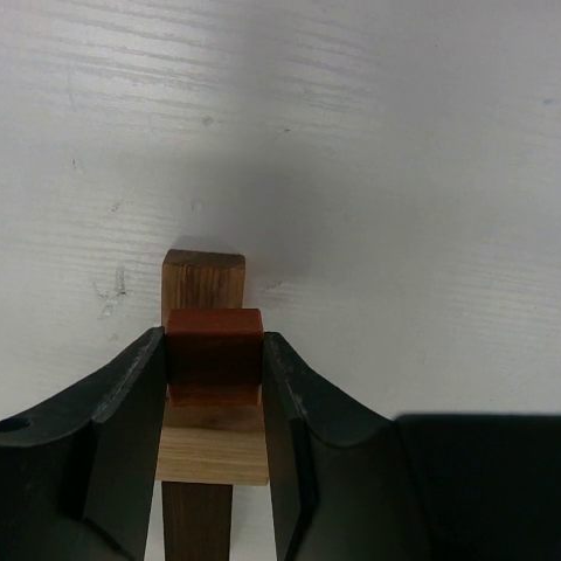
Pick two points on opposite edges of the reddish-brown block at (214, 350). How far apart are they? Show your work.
Actual size ≈ 3.0 cm
Edge pixels: (214, 310), (214, 404)
Size in the image = 404 - 310 = 94 px
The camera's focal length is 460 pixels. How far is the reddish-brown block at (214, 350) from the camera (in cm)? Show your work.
Distance = focal length × actual size / size in the image = 460 × 3.0 / 94 = 14.7 cm
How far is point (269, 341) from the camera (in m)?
0.130
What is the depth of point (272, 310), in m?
0.184
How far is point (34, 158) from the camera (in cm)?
16.1
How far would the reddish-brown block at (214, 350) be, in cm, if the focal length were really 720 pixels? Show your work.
Distance = focal length × actual size / size in the image = 720 × 3.0 / 94 = 23.0 cm
